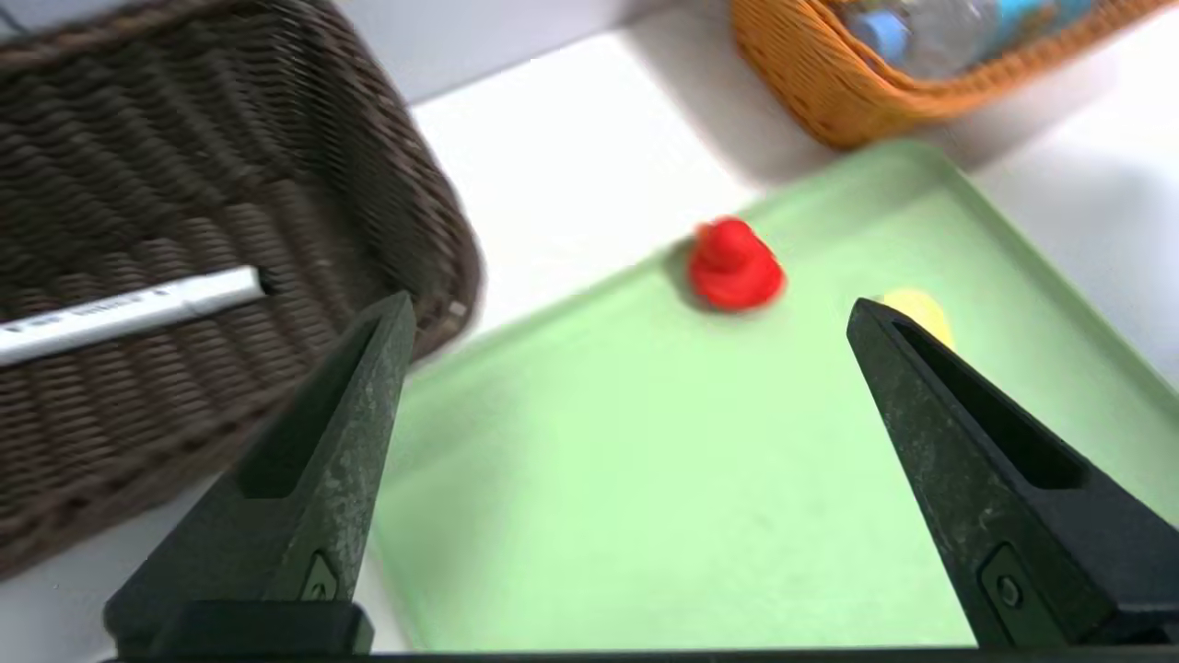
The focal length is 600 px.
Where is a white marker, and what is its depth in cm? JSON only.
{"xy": [130, 311], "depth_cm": 27.1}
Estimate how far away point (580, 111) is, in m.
0.38
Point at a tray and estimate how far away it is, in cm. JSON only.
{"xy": [645, 516], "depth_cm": 27.9}
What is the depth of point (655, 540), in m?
0.28
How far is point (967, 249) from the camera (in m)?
0.34
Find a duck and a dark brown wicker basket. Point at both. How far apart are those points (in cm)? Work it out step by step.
Duck: at (733, 265), depth: about 30.1 cm
Dark brown wicker basket: at (185, 166), depth: about 28.9 cm
Gap in the image plane: about 27.6 cm
Depth gap = 30.1 - 28.9 = 1.2 cm
Distance = sqrt(gap in the image plane^2 + depth gap^2) = sqrt(27.6^2 + 1.2^2) = 27.6 cm
